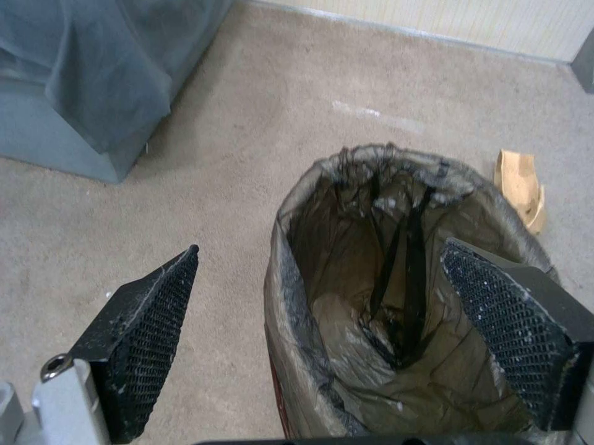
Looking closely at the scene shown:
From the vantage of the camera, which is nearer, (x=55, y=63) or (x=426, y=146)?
(x=55, y=63)

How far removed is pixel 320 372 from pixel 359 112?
2.257 feet

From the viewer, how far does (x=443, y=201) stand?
32.3 centimetres

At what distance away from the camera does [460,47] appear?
1043 mm

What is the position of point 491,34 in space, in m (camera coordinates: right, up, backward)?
(0.678, 0.495, -1.031)

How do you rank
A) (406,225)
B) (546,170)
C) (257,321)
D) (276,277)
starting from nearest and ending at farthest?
(276,277) < (406,225) < (257,321) < (546,170)

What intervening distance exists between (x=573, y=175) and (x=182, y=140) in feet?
3.181

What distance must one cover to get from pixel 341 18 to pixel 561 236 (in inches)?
32.37

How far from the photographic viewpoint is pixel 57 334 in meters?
0.463

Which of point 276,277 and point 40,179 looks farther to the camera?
point 40,179

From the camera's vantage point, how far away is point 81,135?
0.480m

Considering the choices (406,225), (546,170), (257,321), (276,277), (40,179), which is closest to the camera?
(276,277)

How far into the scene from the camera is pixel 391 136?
0.769 m

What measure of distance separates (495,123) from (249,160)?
68.6 cm

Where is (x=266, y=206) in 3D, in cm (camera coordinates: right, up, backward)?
(-6.0, 2.9, -62.6)

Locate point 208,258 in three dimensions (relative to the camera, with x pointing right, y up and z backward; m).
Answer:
(-0.159, -0.045, -0.554)

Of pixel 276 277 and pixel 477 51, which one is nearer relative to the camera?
pixel 276 277

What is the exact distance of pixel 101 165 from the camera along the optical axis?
0.593 m

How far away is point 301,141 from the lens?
73.4 centimetres

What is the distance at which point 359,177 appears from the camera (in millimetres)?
332

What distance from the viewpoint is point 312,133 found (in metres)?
0.753

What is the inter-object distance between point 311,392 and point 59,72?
471 millimetres

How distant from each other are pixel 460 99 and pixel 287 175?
1.898ft
